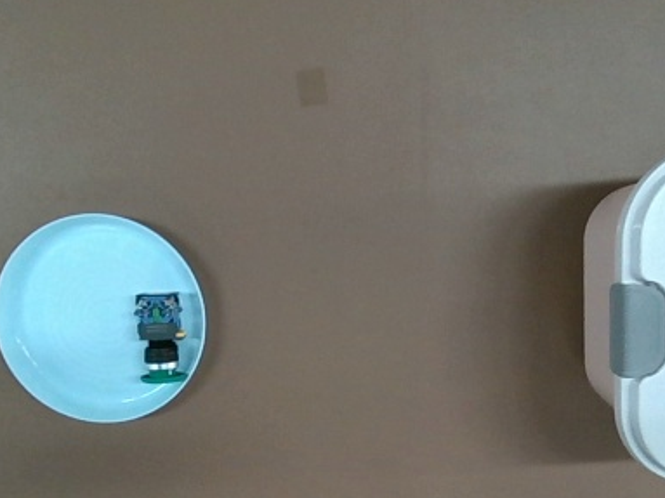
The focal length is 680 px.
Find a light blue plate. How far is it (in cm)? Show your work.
Position in the image: (63, 309)
Opposite edges: (99, 214), (99, 420)
Size in pixels = 420 - 214 = 206 px
Actual size ≈ 18.3 cm
Distance from the camera = focal length × actual size / size in pixels = 680 × 18.3 / 206 = 60.4 cm
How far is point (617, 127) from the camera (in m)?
0.574
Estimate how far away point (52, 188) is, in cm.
58.2
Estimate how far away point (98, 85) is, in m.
0.566
